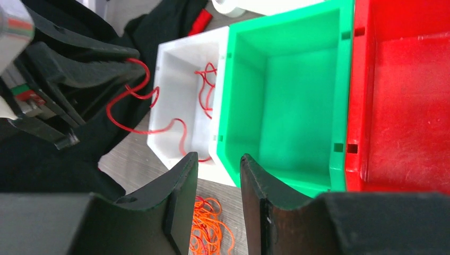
To make the centring error on the red bin at x=397, y=156 worse, should the camera be rotated right or left?
Left.

With the camera held level facing north, which way from centre lies the black garment at x=40, y=168, west or east?
West.

Would someone who claims the black garment at x=40, y=168 lies left of the image centre be mistaken?
No.

